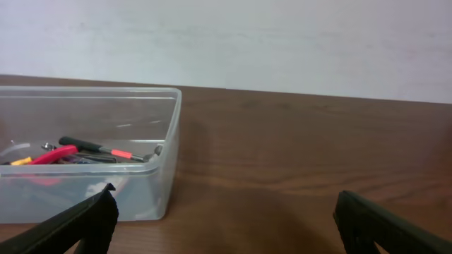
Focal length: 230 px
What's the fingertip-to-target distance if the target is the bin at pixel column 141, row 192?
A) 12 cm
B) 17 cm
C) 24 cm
B

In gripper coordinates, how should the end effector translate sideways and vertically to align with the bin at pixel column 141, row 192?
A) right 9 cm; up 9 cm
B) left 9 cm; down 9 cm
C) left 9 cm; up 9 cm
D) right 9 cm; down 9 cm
B

